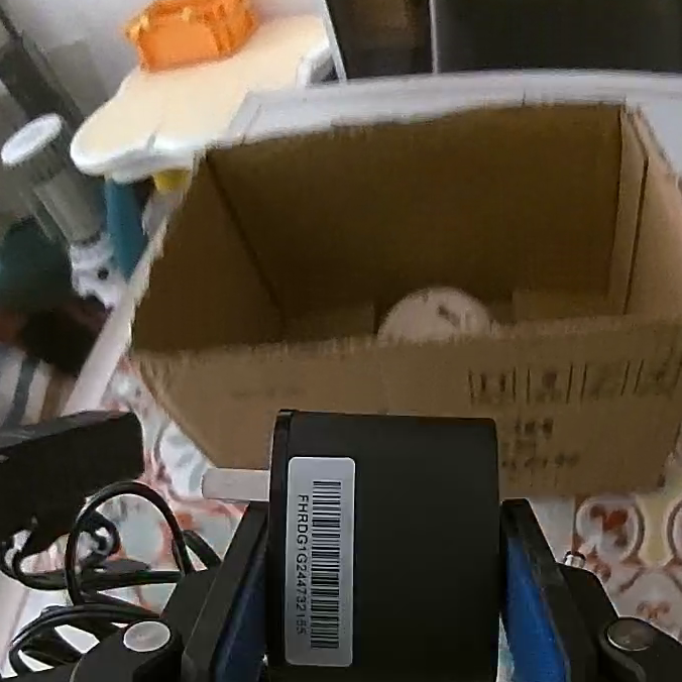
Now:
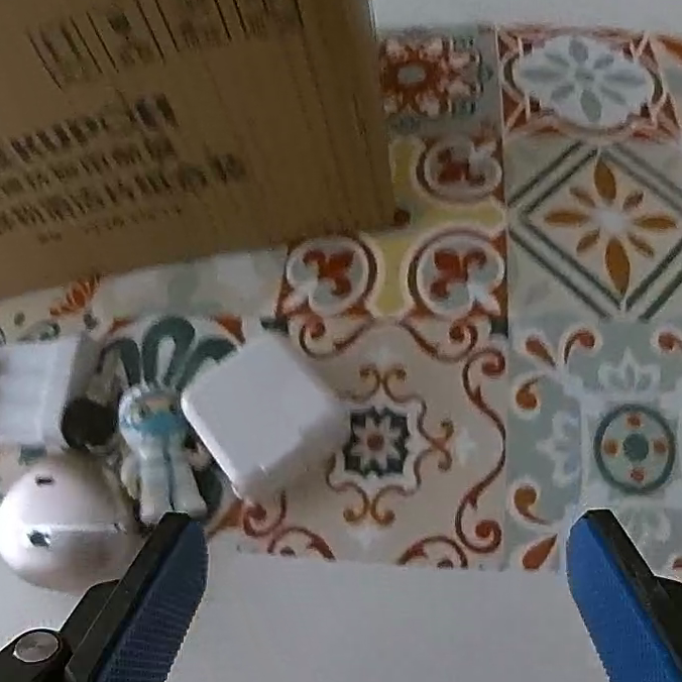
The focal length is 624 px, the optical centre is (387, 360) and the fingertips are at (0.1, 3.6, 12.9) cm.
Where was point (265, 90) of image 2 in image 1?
[625, 422]
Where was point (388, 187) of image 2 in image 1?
[660, 463]
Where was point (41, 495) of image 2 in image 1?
out of view
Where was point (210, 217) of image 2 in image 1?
[532, 484]
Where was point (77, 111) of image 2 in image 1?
[472, 415]
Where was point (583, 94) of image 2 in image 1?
out of view
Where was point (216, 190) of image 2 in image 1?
[548, 470]
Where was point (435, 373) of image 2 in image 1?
out of view
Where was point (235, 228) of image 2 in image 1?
[546, 490]
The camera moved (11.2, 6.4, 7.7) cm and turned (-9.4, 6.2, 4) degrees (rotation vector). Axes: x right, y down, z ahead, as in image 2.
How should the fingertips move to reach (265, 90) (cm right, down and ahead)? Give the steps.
Match in image 1: (625, 422)
Lens distortion: too large to triangulate
Estimated depth: about 18.2 cm
Right of the camera: about -3.8 cm
Down from the camera: about -8.6 cm
From the fingertips = (right, down, depth) - fingertips = (-3.8, -8.6, 18.2) - (0.1, 3.6, 12.9) = (-3.9, -12.2, 5.3) cm
Between the fingers? no
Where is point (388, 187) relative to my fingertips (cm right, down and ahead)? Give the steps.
Match in image 1: (660, 463)
Lens distortion: too large to triangulate
Estimated depth: about 23.7 cm
Right of the camera: about 0.1 cm
Down from the camera: about -6.8 cm
From the fingertips = (right, down, depth) - fingertips = (0.1, -6.8, 23.7) - (0.1, 3.6, 12.9) = (0.0, -10.4, 10.8) cm
Between the fingers? no
